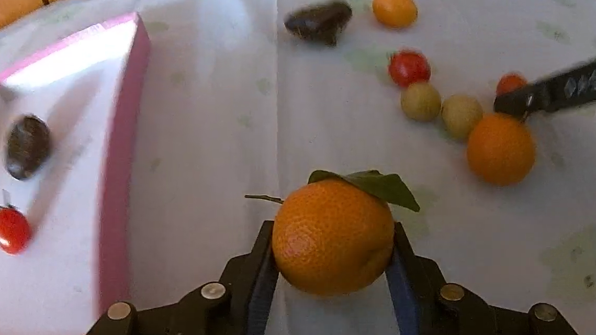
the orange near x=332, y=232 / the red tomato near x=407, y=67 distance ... 14.4 cm
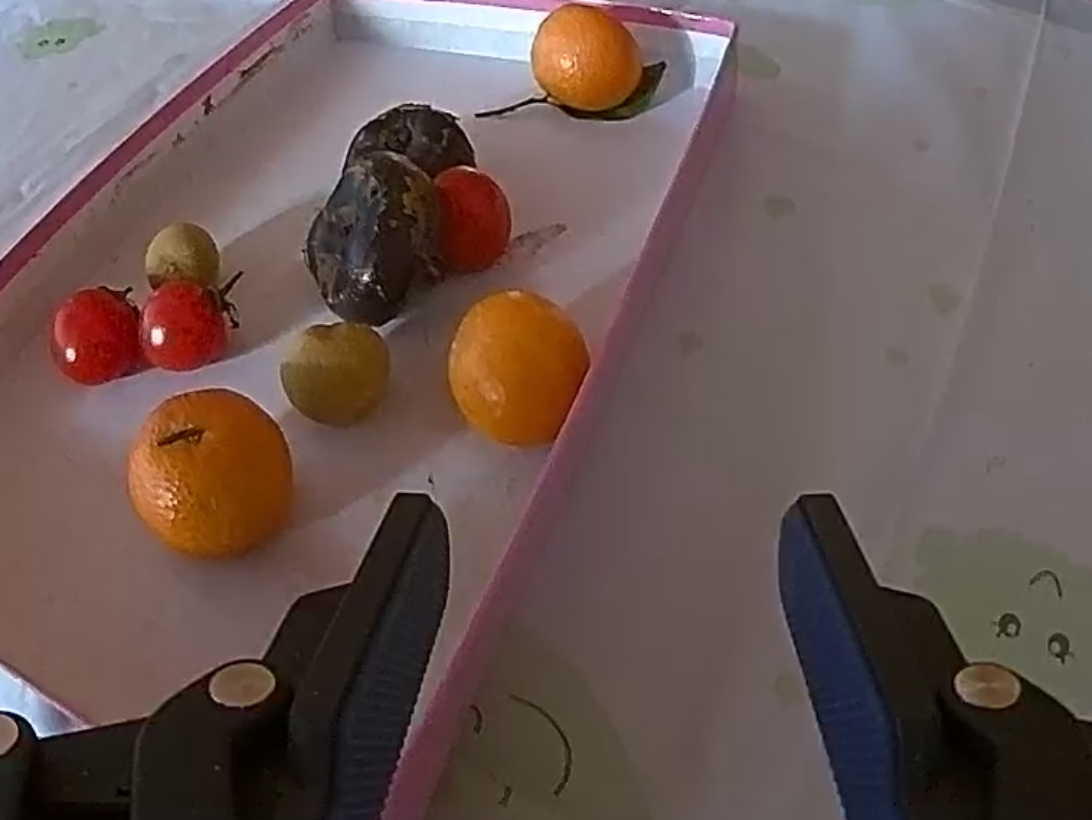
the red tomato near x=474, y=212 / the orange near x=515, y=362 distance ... 6.4 cm
